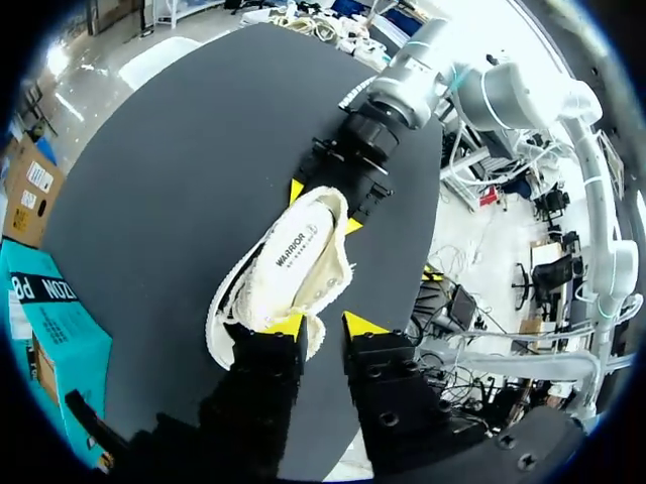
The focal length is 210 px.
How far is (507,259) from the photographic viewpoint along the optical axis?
196.2 cm

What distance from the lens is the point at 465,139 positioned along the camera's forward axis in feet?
4.913

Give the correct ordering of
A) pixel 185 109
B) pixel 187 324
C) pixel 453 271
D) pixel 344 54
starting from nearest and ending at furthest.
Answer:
pixel 187 324, pixel 185 109, pixel 344 54, pixel 453 271

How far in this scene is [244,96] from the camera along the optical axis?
0.311 metres

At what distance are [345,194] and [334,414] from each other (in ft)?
1.125

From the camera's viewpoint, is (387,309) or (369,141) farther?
(387,309)

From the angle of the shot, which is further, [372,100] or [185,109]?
[185,109]

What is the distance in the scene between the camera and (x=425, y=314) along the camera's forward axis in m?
1.010

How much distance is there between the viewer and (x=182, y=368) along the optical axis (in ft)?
0.651

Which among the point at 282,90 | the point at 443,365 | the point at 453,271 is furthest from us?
the point at 453,271

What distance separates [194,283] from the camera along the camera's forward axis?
0.233 m

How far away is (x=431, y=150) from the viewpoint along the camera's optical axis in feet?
1.504

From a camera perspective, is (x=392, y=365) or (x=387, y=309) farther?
(x=387, y=309)

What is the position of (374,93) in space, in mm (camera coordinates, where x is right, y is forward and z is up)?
(66, 229, 190)

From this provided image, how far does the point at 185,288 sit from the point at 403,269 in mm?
334

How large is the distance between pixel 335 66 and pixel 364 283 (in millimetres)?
522

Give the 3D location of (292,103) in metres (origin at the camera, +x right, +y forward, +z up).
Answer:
(-0.061, 0.341, 0.252)

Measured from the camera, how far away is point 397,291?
0.332m

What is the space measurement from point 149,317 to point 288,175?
289 millimetres

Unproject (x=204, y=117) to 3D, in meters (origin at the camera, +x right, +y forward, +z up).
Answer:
(-0.204, 0.277, 0.203)

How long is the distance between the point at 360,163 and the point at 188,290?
0.283 m

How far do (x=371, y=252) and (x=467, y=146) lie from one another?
1870mm

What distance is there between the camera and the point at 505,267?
1.911m
